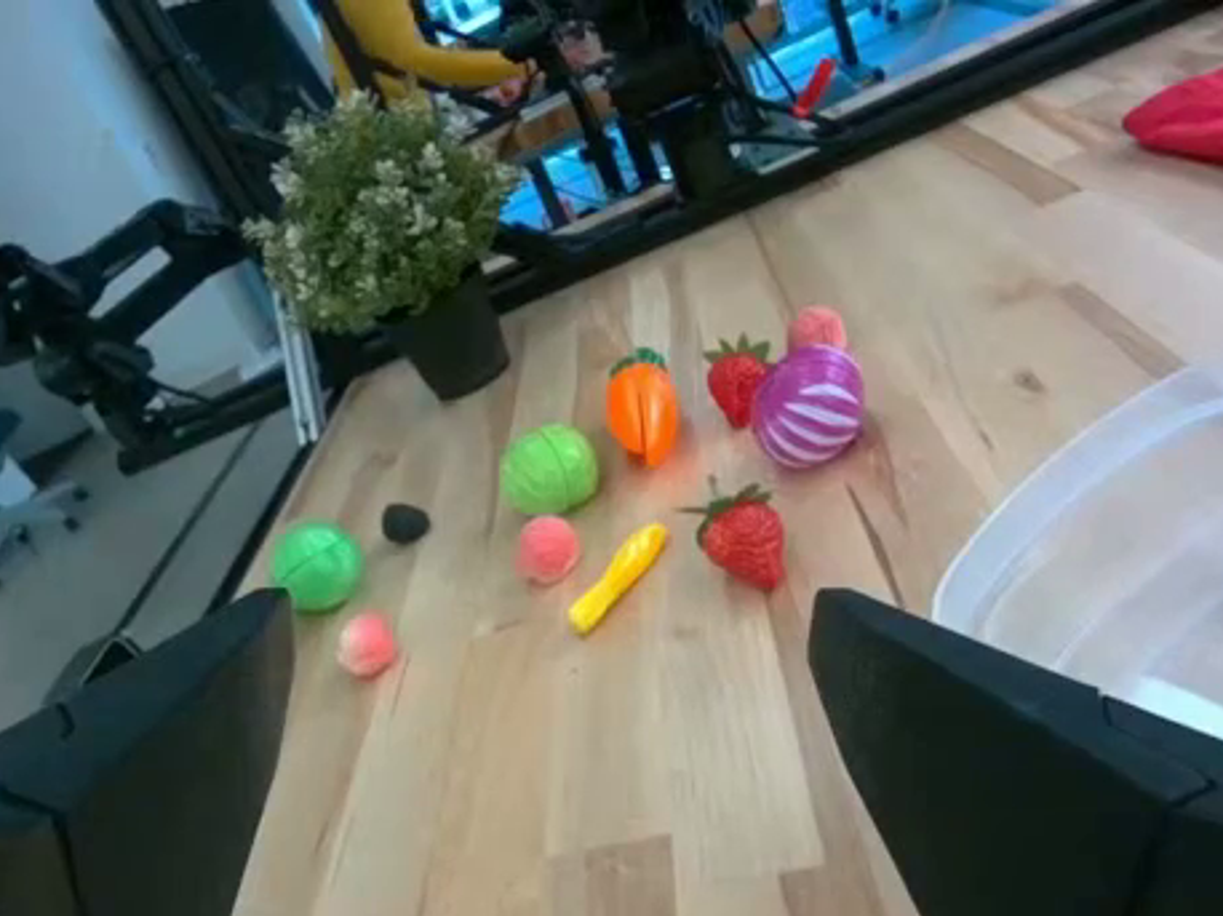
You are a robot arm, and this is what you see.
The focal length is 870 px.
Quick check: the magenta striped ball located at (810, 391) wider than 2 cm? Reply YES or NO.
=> YES
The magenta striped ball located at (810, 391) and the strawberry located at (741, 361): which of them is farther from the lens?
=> the strawberry
